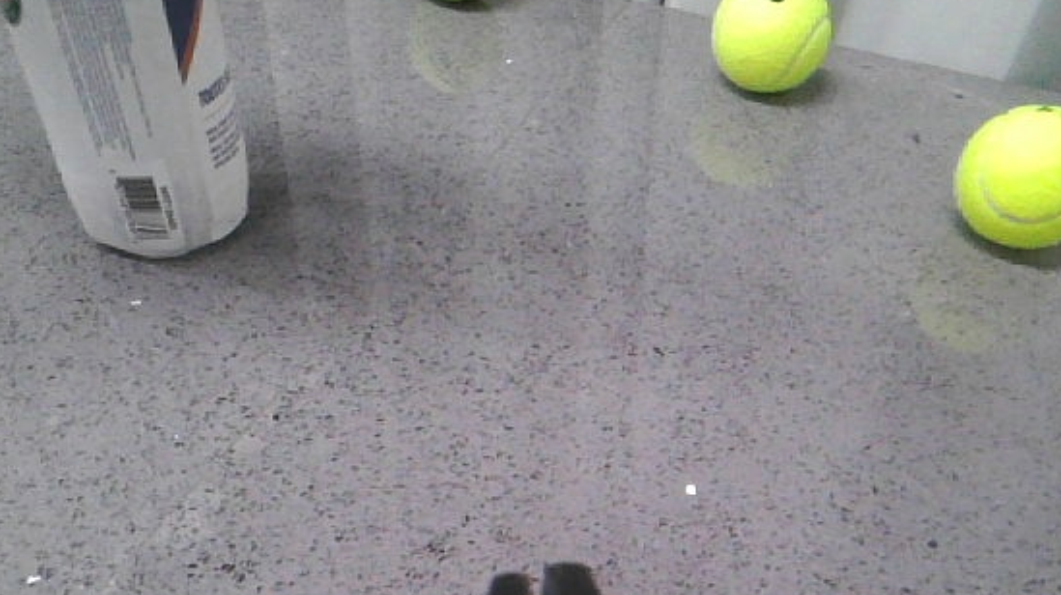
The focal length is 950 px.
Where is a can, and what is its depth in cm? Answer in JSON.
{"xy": [132, 95], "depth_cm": 35.5}
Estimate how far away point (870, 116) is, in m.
0.560
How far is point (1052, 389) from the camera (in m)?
0.390
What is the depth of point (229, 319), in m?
0.379
